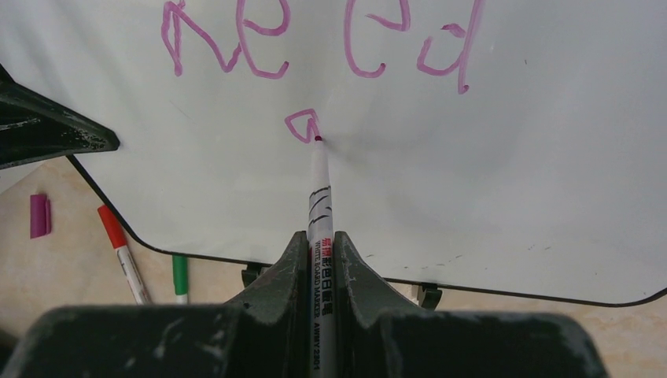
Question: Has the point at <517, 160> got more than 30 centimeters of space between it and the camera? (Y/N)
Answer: N

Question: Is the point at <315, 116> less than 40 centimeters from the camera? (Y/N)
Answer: Y

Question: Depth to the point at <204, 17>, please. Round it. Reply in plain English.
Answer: Relative to the camera, the point at <204, 17> sits at a depth of 13 centimeters.

